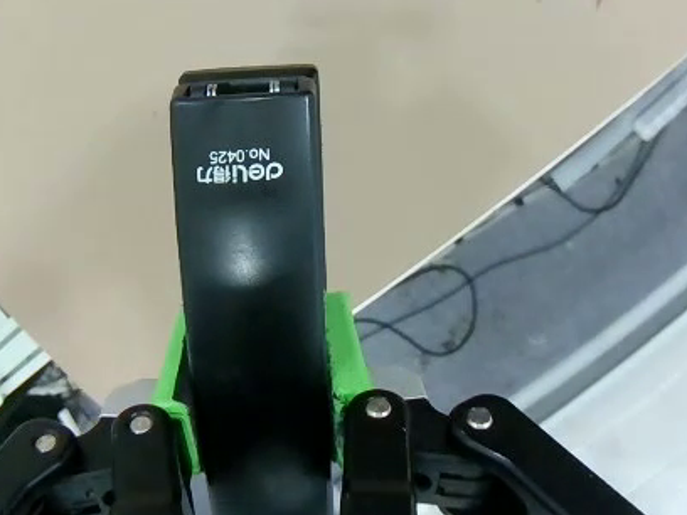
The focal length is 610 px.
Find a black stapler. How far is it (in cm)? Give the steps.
Pixel: (246, 298)
Opposite edges: (186, 318), (324, 311)
Apparent span = √((324 − 186)² + (318 − 311)²) = 138 px
True span ≈ 2.6 cm
Distance = focal length × true span ÷ apparent span = 610 × 2.6 ÷ 138 = 11.5 cm
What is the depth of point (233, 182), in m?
0.108
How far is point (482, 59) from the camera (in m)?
0.365
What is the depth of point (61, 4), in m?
0.338
